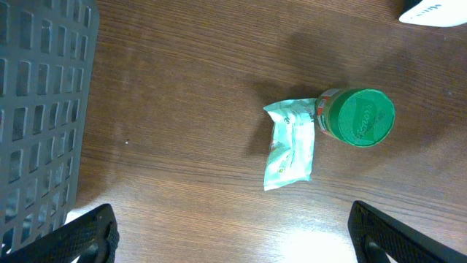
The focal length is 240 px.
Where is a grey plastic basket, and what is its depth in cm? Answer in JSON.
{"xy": [47, 26], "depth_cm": 21.4}
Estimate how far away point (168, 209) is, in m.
0.363
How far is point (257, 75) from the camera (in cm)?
33.4
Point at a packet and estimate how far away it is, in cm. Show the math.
Position in the image: (290, 112)
Endpoints: (289, 100), (290, 183)
Size in the image = sqrt((290 - 289)**2 + (183 - 100)**2) = 83 px
Physical size ~ 11.2 cm
Distance = focal length * physical size / size in the image = 240 * 11.2 / 83 = 32.4 cm
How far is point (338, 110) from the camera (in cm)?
26.5
